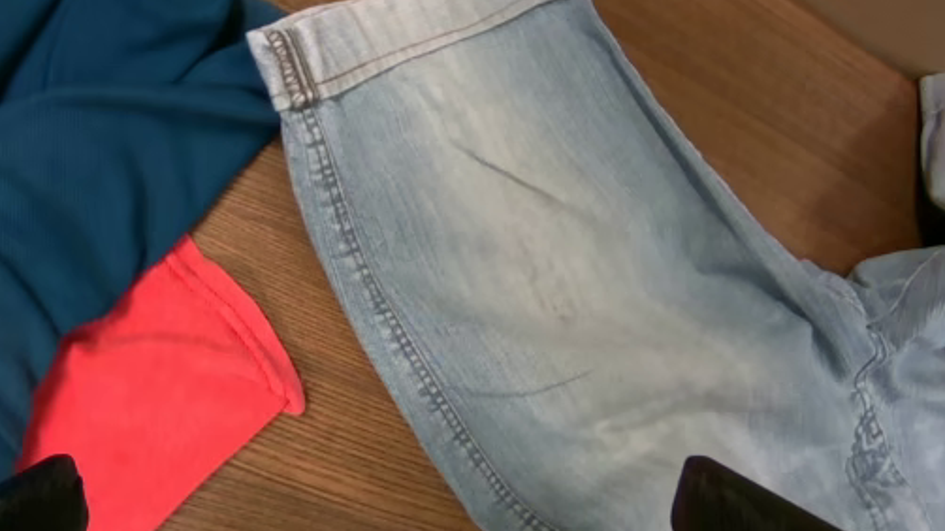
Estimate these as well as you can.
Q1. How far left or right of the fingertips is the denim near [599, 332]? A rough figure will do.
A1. About 0.11 meters to the right, I think.

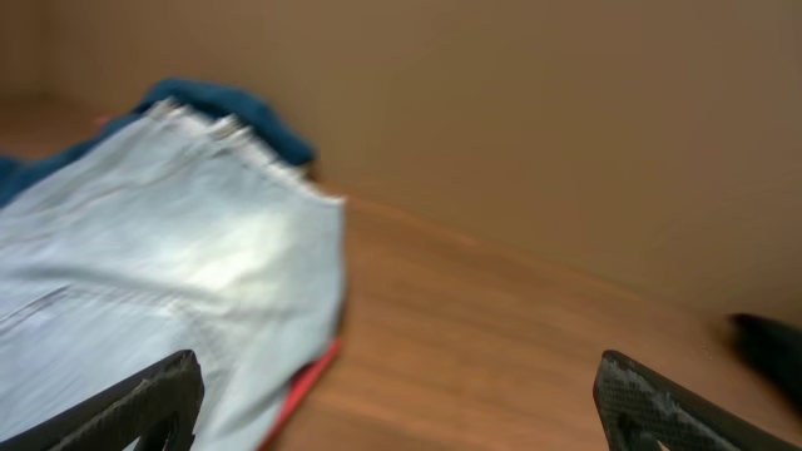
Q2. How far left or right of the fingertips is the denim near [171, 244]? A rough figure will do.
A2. About 0.19 meters to the left, I think.

